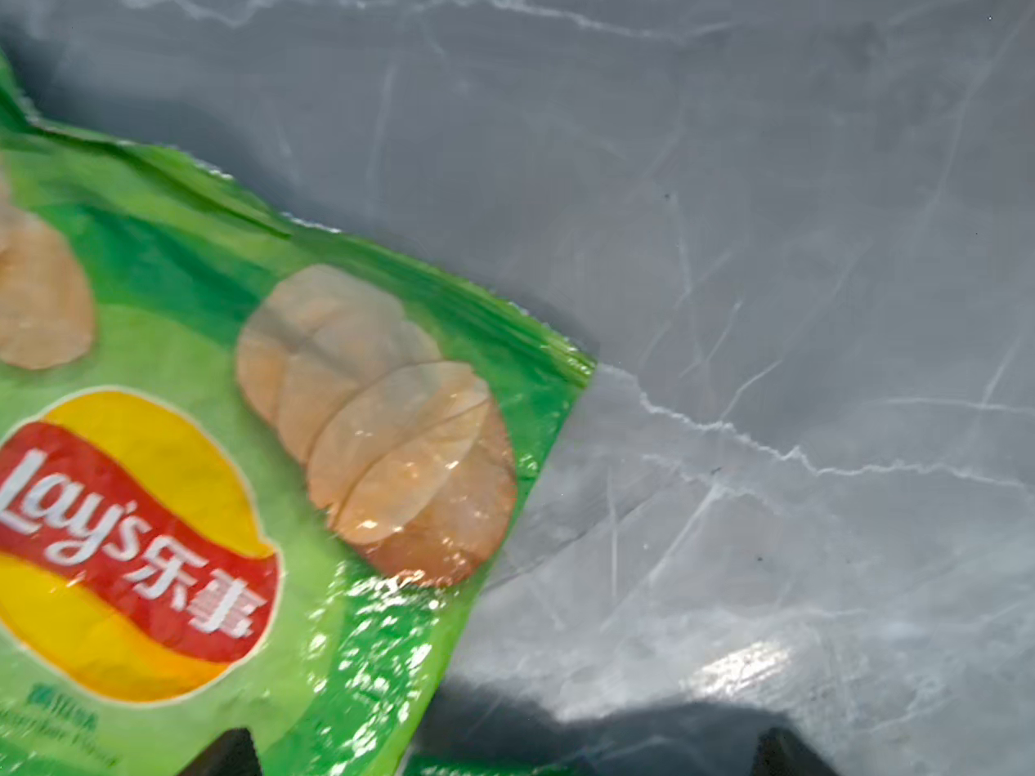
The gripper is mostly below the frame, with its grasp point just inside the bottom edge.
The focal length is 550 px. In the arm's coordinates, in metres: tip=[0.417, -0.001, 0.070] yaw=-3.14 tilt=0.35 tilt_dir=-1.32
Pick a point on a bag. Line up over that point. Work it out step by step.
Bag: at (181, 443)
Going straight down, the gripper lands at: (515, 611)
Offset right in the picture ≈ -0.080 m
Offset up in the picture ≈ 0.044 m
Picture right, in the arm's axes = (cos(yaw), sin(yaw)) = (cos(-3.14), sin(-3.14)) = (-1.000, -0.002)
Picture up, in the arm's axes = (-sin(yaw), cos(yaw)) = (0.002, -1.000)
Move = offset right × picture right + offset up × picture up = -0.080 × (-1.000, -0.002) + 0.044 × (0.002, -1.000) = (0.080, -0.044) m
New position = tip + move = (0.417, -0.001) + (0.080, -0.044) = (0.497, -0.045) m
Distance to move = √(0.080² + (-0.044)²) = 0.091 m
Lined up before the move (within 0.02 m)? 0.091 ≥ 0.02, so no
